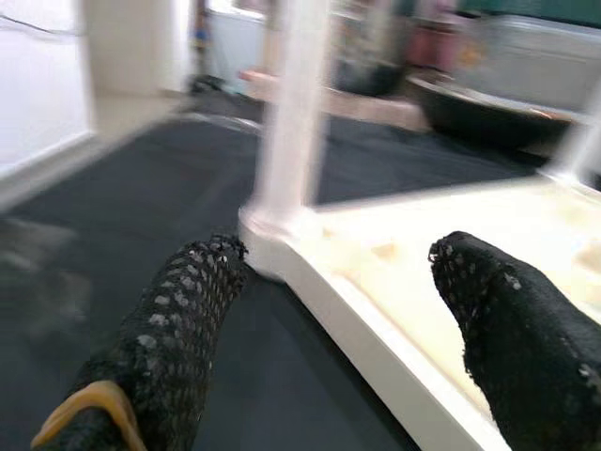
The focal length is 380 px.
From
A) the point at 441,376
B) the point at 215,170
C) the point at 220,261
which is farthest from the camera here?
the point at 215,170

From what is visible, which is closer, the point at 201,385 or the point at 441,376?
the point at 201,385

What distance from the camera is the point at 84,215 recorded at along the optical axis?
1.024ft

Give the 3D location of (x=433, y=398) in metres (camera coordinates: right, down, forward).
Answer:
(0.059, 0.081, 0.174)

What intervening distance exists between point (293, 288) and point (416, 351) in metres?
0.094

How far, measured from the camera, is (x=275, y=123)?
0.775ft

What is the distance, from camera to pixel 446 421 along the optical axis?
6.59 inches

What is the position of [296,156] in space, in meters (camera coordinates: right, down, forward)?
(-0.004, -0.041, 0.243)

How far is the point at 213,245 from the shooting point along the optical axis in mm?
89

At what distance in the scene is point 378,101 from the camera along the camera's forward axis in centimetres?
105.2

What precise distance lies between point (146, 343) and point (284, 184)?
0.649ft

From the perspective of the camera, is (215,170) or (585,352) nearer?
(585,352)

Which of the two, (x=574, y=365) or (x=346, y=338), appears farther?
(x=346, y=338)

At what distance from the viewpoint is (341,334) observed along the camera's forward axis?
0.223m

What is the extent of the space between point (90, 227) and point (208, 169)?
6.39 inches

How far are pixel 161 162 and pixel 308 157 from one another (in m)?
0.246

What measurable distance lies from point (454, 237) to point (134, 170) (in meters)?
0.376

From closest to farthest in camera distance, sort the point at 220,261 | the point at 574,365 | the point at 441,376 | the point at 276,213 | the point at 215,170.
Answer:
1. the point at 574,365
2. the point at 220,261
3. the point at 441,376
4. the point at 276,213
5. the point at 215,170

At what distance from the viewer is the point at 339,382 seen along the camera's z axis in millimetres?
214

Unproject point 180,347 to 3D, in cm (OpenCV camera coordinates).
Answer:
(-2.1, 2.1, 6.5)

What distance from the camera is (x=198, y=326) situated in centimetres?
7.1

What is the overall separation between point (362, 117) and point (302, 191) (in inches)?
34.35

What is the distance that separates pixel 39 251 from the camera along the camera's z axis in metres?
0.265
